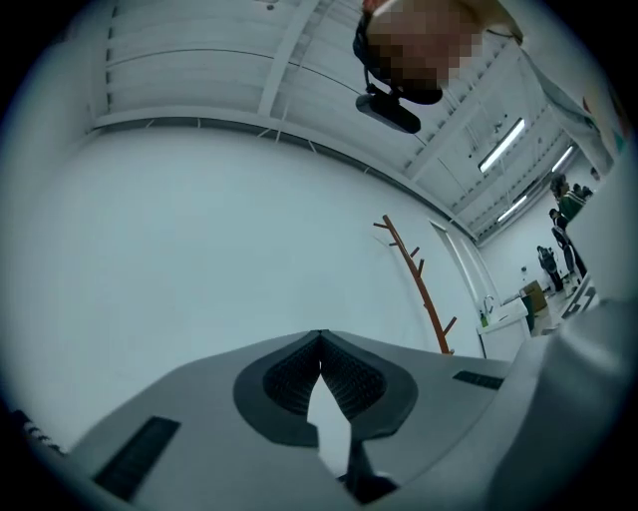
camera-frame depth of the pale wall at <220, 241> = 50.5 cm
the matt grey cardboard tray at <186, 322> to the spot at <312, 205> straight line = can't see any matt grey cardboard tray
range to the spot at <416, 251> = 72.9 cm
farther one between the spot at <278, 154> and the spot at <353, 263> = the spot at <278, 154>
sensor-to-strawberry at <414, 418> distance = not visible
